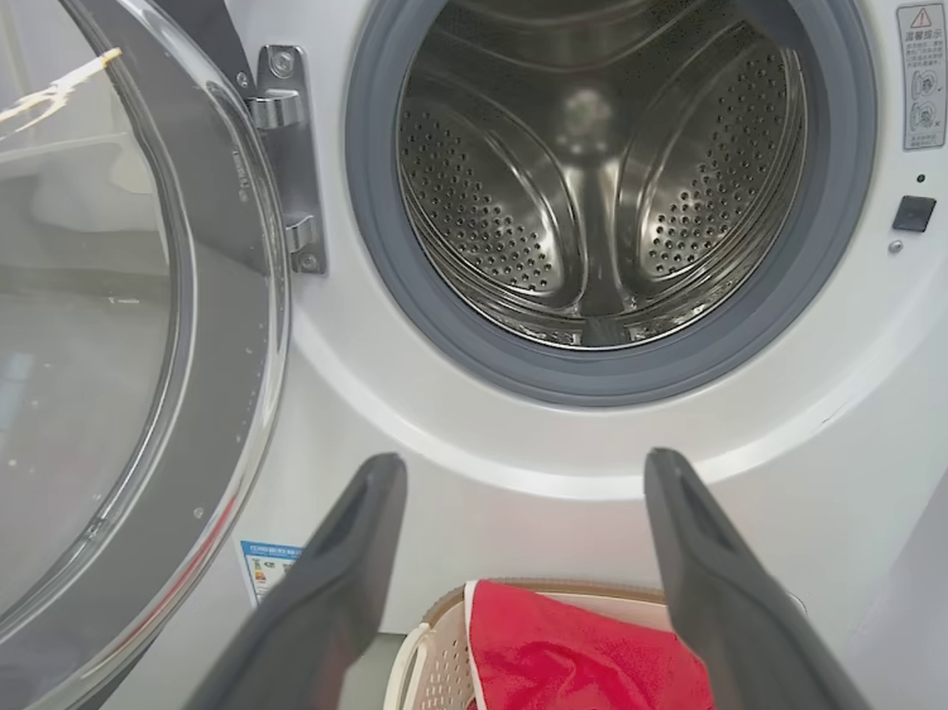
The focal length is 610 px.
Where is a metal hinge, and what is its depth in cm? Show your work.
Pixel: (278, 90)
Edge pixels: (270, 46), (303, 271)
Span in pixels = √((303 - 270)² + (271 - 46)²) = 227 px
Physical span ≈ 14.4 cm
Distance from the camera = focal length · physical span / span in pixels = 610 · 14.4 / 227 = 38.7 cm
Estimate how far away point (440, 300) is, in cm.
47.0
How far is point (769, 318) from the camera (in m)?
0.452
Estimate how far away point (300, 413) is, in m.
0.495
